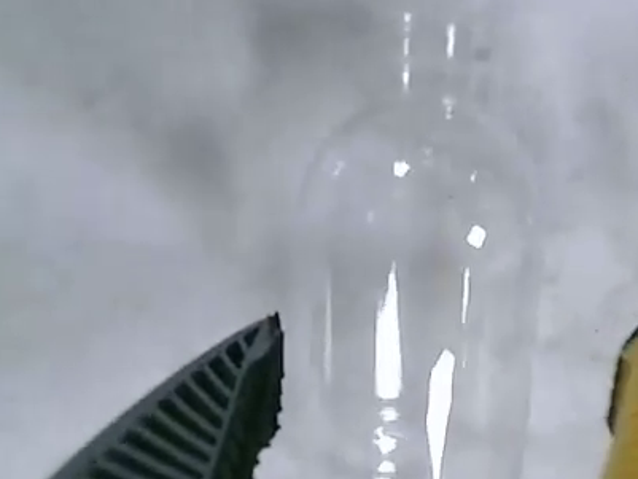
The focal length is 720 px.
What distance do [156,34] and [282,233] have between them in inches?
1.79

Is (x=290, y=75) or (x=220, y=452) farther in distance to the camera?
(x=290, y=75)

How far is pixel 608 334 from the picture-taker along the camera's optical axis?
0.158 m

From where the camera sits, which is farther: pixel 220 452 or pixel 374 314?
pixel 374 314

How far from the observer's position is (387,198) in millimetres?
143

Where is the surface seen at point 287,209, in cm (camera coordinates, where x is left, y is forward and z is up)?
(0.6, 14.4, 0.6)

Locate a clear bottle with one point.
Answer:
[417, 221]

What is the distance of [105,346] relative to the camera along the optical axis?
0.155m

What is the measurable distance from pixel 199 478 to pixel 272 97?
7.1cm

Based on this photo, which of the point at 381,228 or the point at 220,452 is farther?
the point at 381,228

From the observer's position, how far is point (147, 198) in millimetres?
141

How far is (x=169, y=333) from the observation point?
0.154 m

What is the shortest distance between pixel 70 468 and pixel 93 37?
0.076 meters

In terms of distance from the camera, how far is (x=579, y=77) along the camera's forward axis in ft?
0.442

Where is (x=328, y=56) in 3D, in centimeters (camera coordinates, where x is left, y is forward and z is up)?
(-0.2, 13.2, 3.4)

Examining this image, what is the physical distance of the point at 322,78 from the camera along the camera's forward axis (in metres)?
0.134

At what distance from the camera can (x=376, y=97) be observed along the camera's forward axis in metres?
0.135

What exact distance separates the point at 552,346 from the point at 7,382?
118 millimetres
